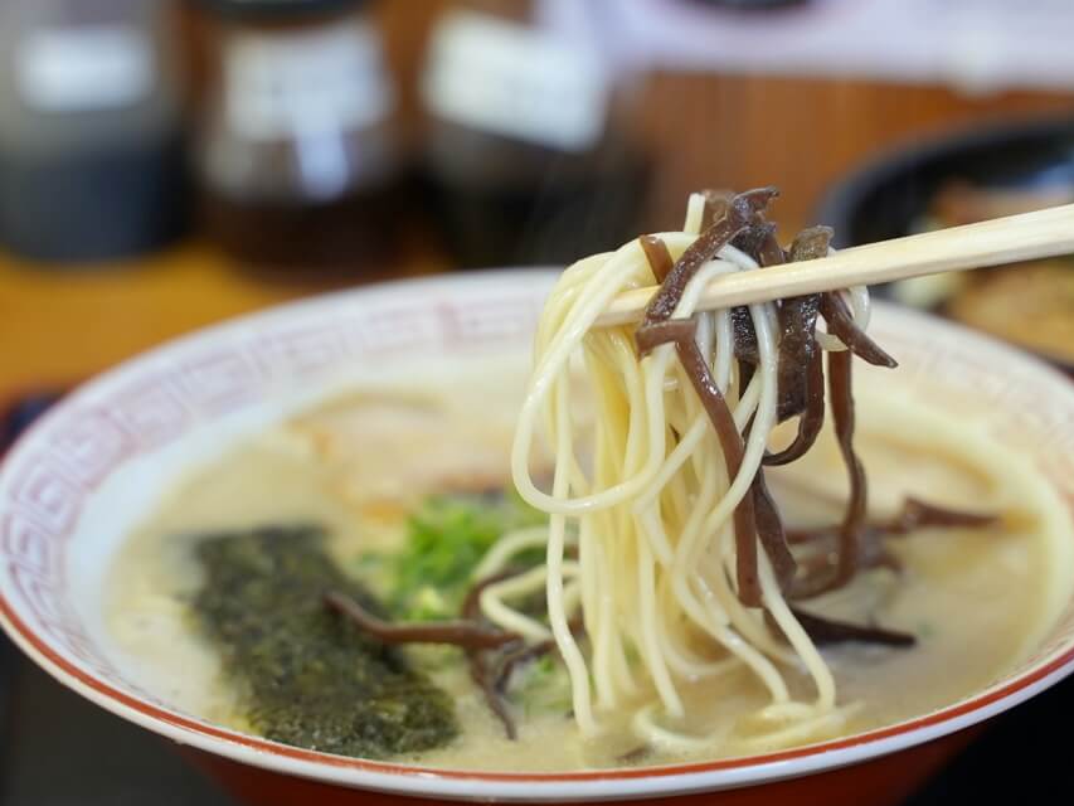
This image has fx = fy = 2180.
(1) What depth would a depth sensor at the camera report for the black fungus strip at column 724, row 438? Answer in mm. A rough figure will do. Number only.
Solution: 364
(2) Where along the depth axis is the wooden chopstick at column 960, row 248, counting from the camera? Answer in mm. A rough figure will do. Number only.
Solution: 345
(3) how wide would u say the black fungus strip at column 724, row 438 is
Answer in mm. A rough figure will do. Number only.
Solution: 3
